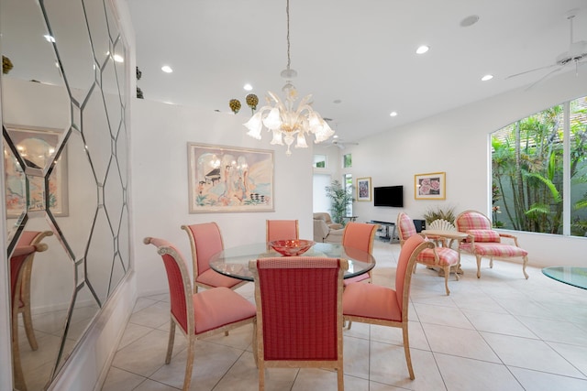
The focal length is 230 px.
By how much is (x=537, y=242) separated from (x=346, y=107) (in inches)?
168

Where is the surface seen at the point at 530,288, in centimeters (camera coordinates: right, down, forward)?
(310, 122, 304)

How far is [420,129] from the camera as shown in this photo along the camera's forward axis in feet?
19.5

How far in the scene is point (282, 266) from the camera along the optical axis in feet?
3.60

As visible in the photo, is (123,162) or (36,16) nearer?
(36,16)

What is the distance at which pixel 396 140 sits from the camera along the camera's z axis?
6.57 meters

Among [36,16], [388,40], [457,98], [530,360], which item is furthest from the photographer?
[457,98]

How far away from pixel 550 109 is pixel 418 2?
3693mm

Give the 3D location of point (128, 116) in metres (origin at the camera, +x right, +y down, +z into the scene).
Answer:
(-1.86, -0.89, 2.63)

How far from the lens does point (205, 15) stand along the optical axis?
243cm

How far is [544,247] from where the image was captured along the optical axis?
399 cm

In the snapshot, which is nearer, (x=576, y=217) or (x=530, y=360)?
(x=530, y=360)

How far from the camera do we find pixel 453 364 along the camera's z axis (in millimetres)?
1663

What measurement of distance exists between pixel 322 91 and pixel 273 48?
1.51 metres

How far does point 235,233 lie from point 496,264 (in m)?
4.57

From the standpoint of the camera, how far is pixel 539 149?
4.23 meters

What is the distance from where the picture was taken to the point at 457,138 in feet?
17.0

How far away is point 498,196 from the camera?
15.6 ft

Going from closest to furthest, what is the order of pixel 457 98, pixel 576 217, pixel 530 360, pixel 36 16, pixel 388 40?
1. pixel 36 16
2. pixel 530 360
3. pixel 388 40
4. pixel 576 217
5. pixel 457 98

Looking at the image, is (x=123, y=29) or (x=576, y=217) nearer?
(x=123, y=29)

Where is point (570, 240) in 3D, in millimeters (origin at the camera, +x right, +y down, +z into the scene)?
(4424, 719, 3730)

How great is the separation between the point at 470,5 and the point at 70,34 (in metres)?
3.34

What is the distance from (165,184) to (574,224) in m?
6.25
